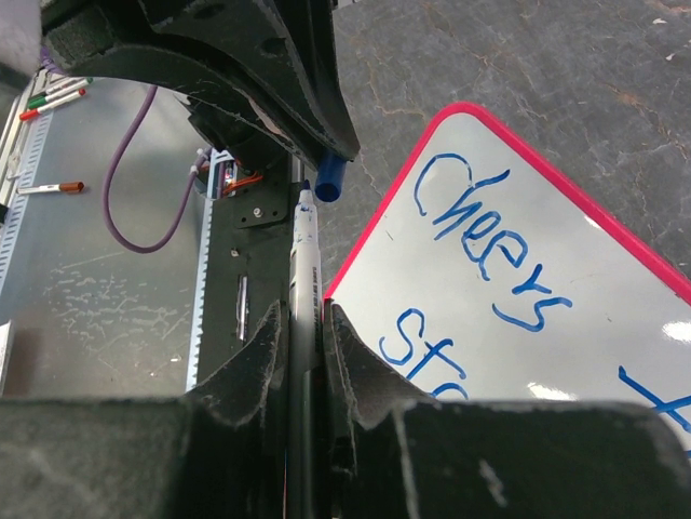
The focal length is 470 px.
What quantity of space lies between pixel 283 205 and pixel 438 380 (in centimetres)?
29.6

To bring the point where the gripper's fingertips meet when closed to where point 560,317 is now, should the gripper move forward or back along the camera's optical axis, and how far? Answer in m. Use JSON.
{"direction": "forward", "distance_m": 0.088}

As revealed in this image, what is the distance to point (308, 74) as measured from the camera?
17.2 cm

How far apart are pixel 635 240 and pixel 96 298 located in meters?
0.573

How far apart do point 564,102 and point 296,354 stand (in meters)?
0.462

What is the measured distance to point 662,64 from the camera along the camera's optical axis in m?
0.462

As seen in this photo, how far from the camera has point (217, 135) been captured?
0.469 meters

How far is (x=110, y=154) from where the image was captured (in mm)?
674

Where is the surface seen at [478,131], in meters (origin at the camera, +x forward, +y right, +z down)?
(0.264, 0.073, -0.071)

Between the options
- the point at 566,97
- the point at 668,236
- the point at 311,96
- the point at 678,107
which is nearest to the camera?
the point at 311,96

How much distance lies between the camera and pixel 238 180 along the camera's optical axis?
0.565 meters

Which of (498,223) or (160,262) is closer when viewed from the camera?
(498,223)

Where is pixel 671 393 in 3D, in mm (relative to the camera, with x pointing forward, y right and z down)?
(205, 137, 56)

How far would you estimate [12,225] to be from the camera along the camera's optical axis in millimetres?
686

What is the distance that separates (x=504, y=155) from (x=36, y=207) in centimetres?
70.8

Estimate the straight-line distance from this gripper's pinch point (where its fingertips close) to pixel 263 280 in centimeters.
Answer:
36.3

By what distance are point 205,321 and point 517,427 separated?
1.651ft

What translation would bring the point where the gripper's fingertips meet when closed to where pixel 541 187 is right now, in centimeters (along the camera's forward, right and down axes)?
(9.1, 10.9, -5.3)

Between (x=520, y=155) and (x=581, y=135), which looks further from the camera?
(x=581, y=135)

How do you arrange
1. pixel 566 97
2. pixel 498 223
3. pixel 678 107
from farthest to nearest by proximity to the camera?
1. pixel 566 97
2. pixel 678 107
3. pixel 498 223

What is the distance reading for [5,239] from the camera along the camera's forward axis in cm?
67.8

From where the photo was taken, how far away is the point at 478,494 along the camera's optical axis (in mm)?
31

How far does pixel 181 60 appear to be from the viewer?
0.129 metres

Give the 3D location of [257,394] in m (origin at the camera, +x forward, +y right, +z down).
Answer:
(0.078, -0.015, 0.023)

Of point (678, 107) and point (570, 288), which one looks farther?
point (678, 107)

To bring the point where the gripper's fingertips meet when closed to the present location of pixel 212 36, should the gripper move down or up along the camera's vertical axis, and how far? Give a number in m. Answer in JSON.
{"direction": "up", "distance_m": 0.076}

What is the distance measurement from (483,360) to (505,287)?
0.150ft
